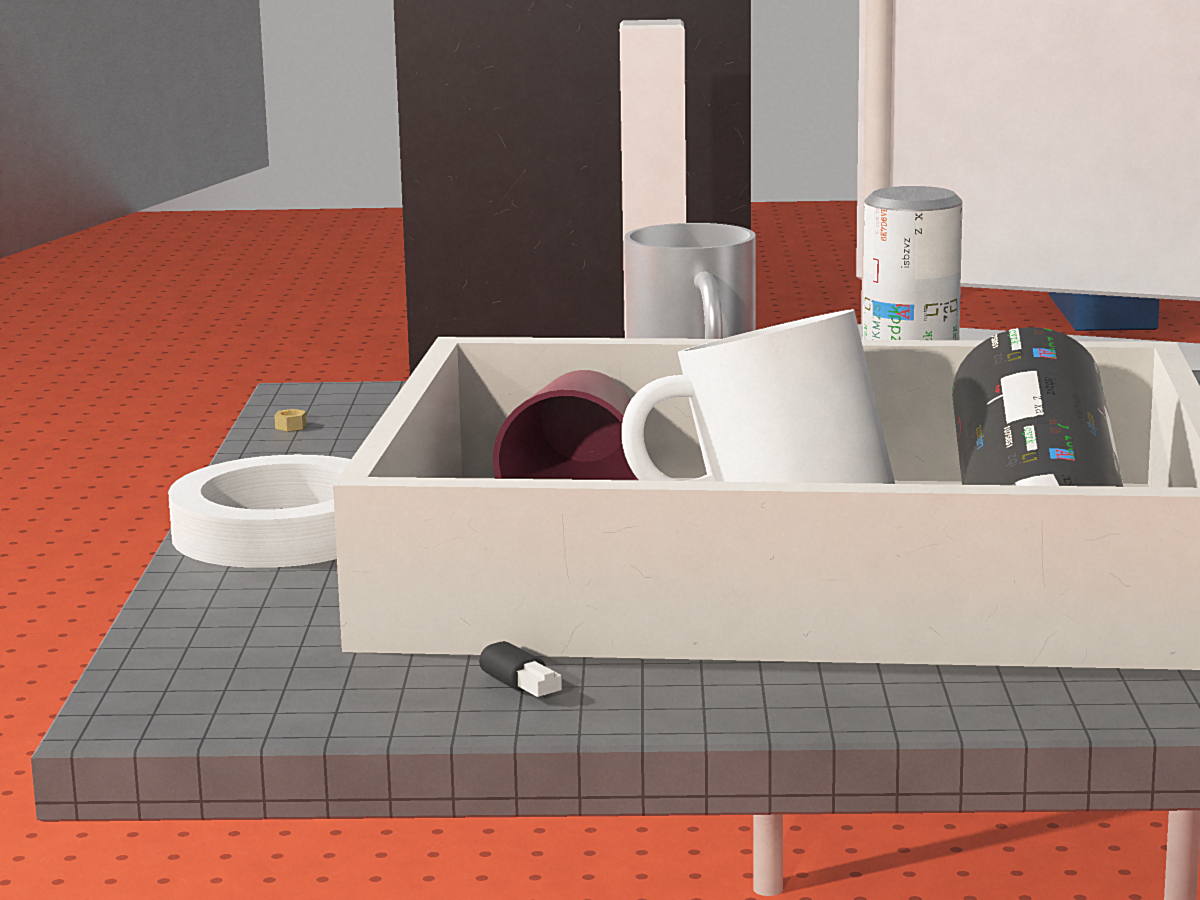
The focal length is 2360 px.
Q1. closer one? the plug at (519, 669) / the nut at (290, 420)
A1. plug

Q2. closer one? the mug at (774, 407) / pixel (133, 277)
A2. mug at (774, 407)

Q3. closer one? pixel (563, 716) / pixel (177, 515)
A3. pixel (563, 716)

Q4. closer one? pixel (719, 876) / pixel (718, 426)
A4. pixel (718, 426)

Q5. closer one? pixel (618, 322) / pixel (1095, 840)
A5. pixel (1095, 840)

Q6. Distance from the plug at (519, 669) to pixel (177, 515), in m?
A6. 0.25

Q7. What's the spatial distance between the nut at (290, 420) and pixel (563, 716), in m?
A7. 0.45

